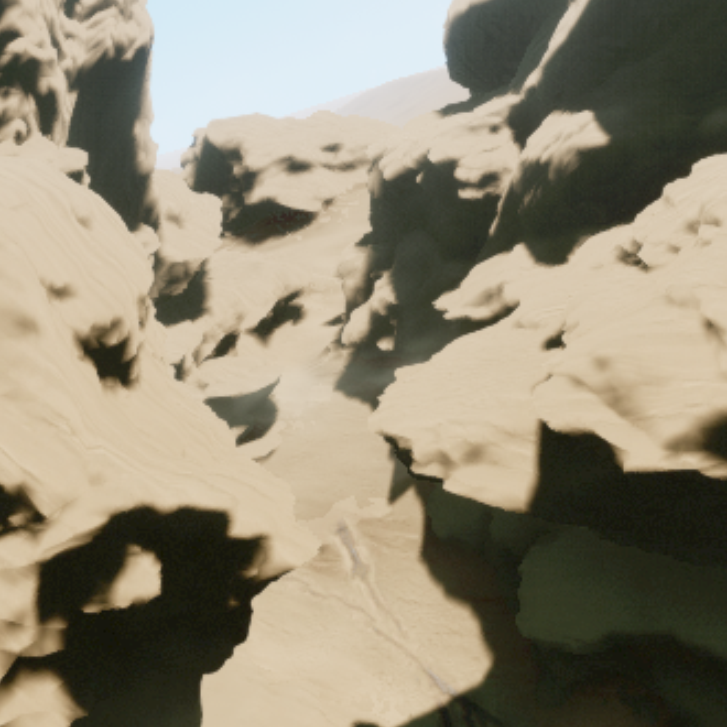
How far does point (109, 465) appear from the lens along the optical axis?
2609 centimetres

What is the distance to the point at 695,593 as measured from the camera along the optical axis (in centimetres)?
3867

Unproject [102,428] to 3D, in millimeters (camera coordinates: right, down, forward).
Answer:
(-11036, 2614, 29069)

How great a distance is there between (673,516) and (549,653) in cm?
1533

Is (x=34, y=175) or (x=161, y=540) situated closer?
(x=161, y=540)

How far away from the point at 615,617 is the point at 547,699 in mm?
6673

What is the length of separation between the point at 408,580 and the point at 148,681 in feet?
88.0

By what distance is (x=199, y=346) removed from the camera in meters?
72.0

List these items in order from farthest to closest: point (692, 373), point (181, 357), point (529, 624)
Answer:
point (181, 357) → point (529, 624) → point (692, 373)

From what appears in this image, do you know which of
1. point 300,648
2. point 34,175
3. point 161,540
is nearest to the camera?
point 161,540

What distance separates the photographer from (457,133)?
63.9 metres

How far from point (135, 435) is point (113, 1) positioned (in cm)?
4243

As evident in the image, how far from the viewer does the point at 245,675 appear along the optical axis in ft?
143

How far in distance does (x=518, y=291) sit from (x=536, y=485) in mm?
19491

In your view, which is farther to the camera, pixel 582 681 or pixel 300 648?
pixel 300 648

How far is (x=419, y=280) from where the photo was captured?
6593 centimetres

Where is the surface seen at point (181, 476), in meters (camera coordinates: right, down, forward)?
(-7.00, 4.16, 26.85)

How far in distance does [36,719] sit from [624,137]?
4806 centimetres

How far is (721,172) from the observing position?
39.9m

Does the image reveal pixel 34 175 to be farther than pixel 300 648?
No

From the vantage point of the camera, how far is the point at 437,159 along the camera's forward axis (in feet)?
200

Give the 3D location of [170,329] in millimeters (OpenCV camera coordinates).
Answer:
(-20112, -3764, 71111)

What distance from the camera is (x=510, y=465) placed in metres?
33.9
